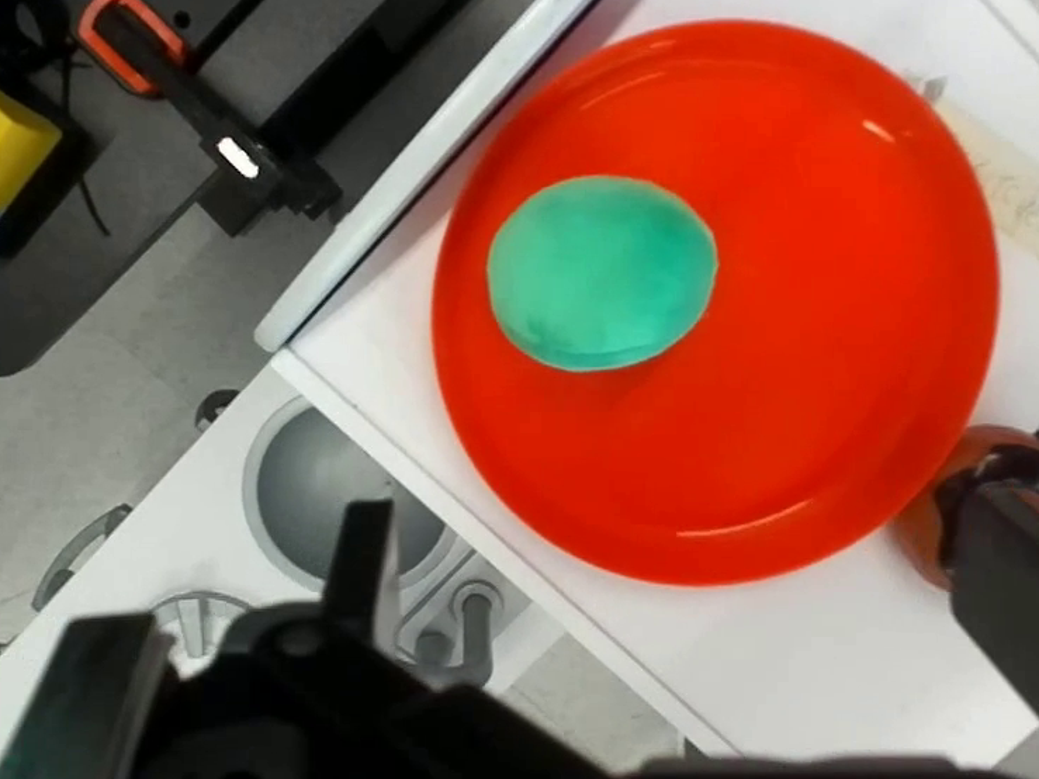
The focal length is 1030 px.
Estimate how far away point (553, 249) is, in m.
0.297
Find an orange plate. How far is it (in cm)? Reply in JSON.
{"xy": [807, 355], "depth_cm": 35.2}
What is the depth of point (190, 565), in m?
0.767
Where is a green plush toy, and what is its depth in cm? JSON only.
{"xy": [603, 273], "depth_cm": 29.2}
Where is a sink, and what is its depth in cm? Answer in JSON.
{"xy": [308, 474], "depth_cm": 77.7}
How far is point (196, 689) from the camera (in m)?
0.114
